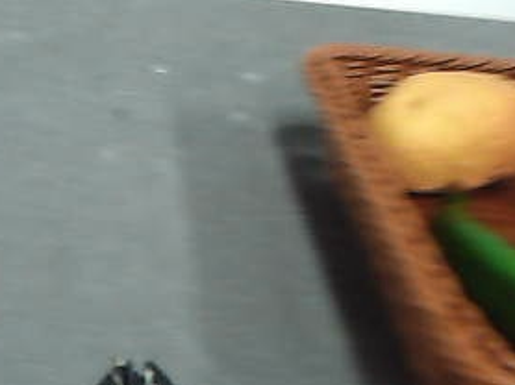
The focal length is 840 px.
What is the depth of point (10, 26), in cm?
61.1
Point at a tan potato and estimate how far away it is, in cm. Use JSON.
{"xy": [449, 128], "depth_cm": 40.1}
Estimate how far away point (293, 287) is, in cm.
37.0
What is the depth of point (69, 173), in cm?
43.4
